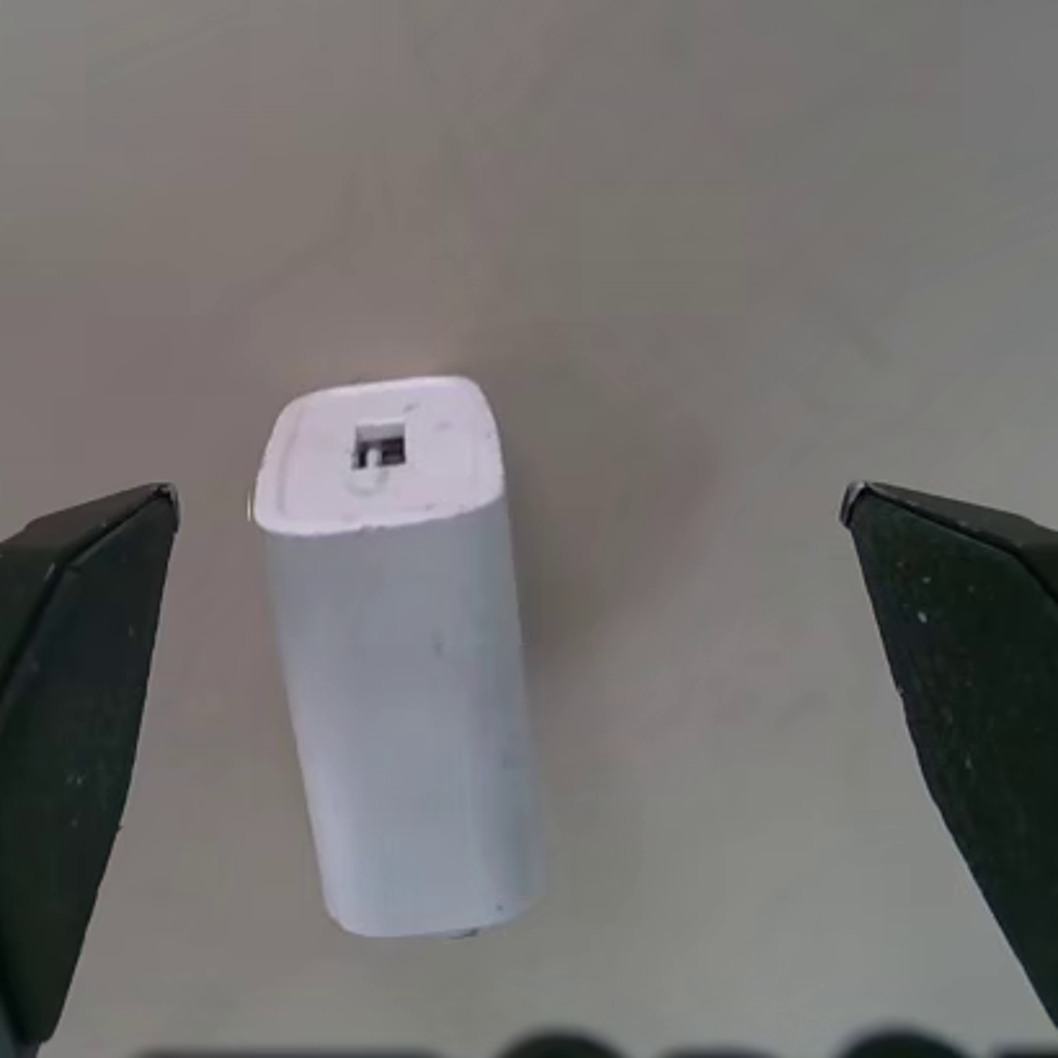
Query: Judging by the image, how wide do you think the white charger at (393, 651) is?
Result: 2.5 centimetres.
Query: what length is the white charger at (393, 651)
Result: 6.3 centimetres.
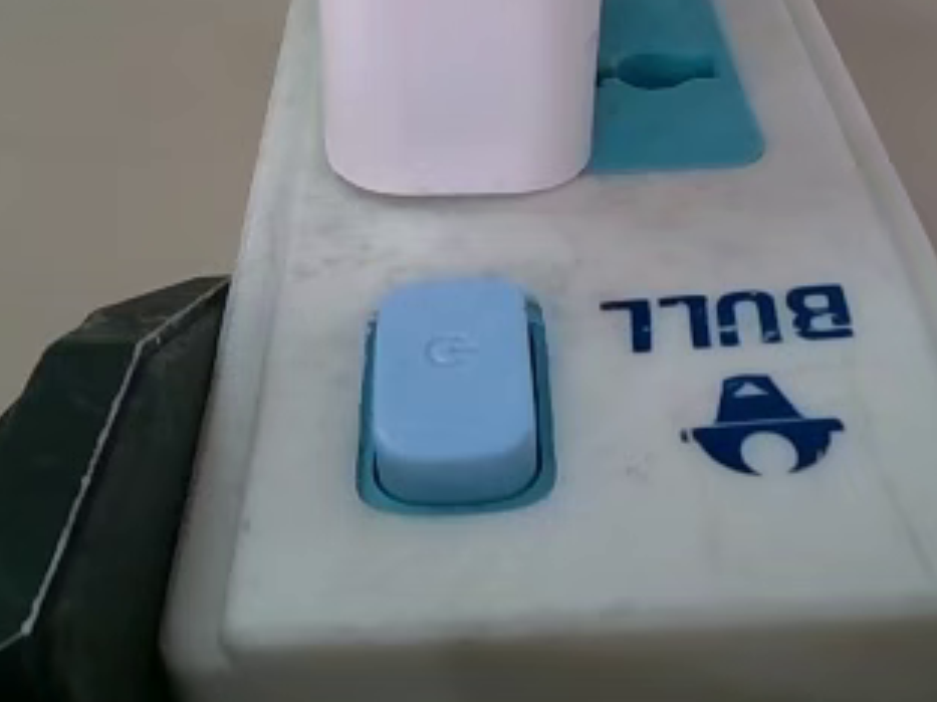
Query: Judging by the image, how wide do you think the blue switch at (447, 387) is?
Result: 1.2 centimetres.
